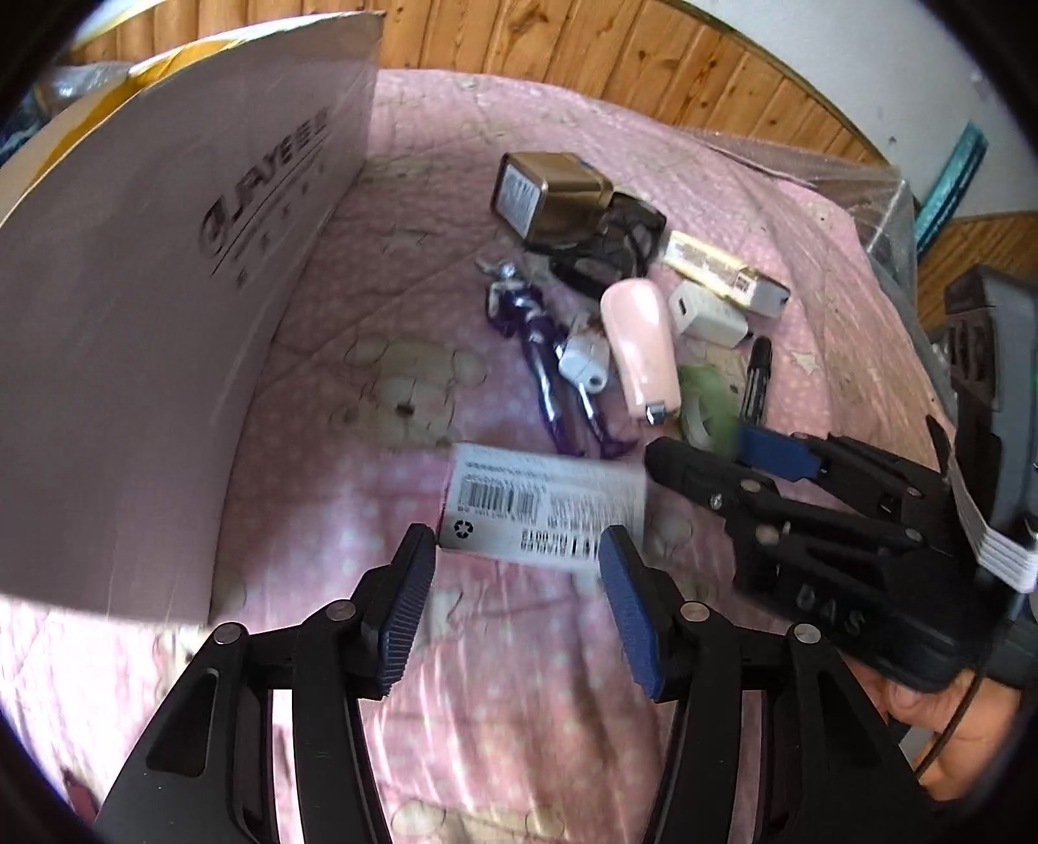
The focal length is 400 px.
est. length of the flat white barcode-labelled packet ... 2.6 inches
distance camera to the pink bed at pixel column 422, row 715 ... 4.0 inches
the flat white barcode-labelled packet width (real) ... 1.4 inches
further back: the flat white barcode-labelled packet or the pink quilt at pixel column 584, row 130 ... the pink quilt
